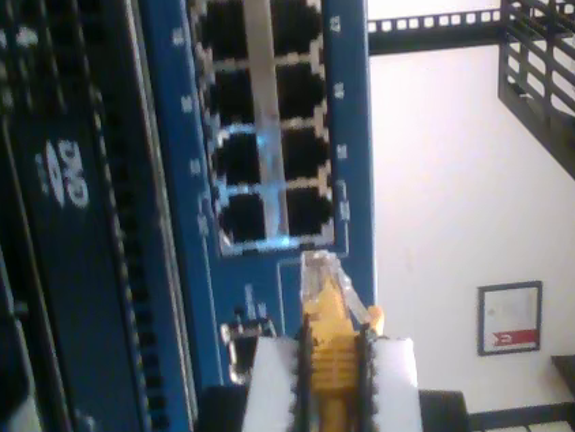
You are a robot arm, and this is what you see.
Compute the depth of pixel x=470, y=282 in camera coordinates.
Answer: Roughly 3605 mm.
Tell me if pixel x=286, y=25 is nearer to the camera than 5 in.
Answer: No
